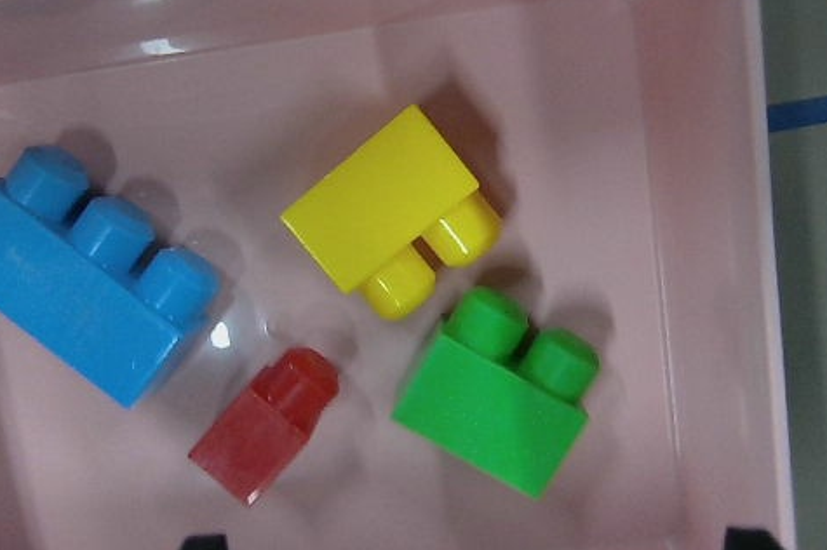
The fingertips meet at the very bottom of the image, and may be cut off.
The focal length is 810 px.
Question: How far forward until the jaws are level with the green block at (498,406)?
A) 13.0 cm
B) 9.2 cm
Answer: A)

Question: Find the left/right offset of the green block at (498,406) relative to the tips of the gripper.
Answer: right 1.9 cm

